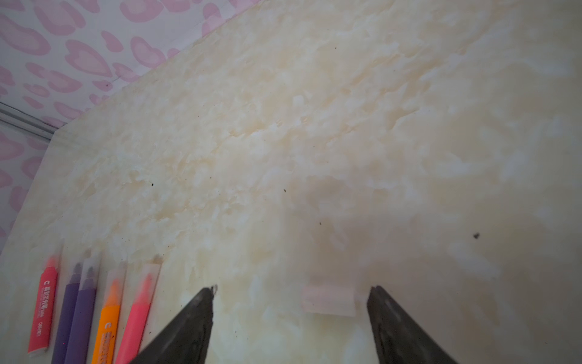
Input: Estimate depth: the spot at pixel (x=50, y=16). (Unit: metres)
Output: About 0.348 m
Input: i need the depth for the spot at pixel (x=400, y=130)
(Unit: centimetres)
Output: About 16.5 cm
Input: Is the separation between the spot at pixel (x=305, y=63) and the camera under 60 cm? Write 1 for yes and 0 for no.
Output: 1
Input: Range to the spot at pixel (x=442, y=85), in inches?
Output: About 6.5 in
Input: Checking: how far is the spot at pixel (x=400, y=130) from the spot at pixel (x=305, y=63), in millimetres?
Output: About 135 mm
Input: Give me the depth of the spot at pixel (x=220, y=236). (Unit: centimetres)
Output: About 20.3 cm
